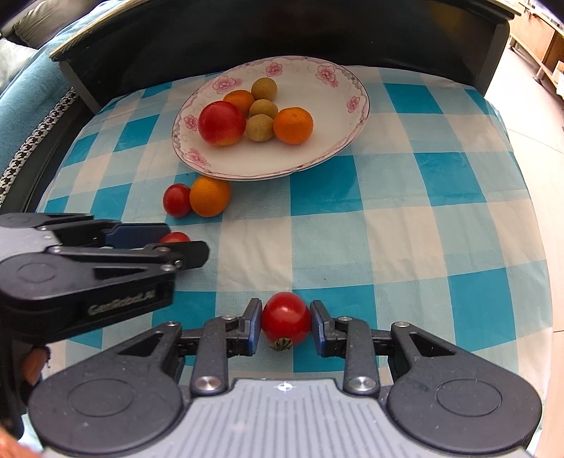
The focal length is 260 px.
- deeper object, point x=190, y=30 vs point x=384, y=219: point x=190, y=30
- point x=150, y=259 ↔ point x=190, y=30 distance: 29.4 centimeters
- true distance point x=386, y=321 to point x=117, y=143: 35.3 centimeters
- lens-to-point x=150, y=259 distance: 12.2 centimeters
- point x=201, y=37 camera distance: 23.8 centimeters
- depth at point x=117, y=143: 27.1 centimeters
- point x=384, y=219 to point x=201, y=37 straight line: 30.2 centimeters
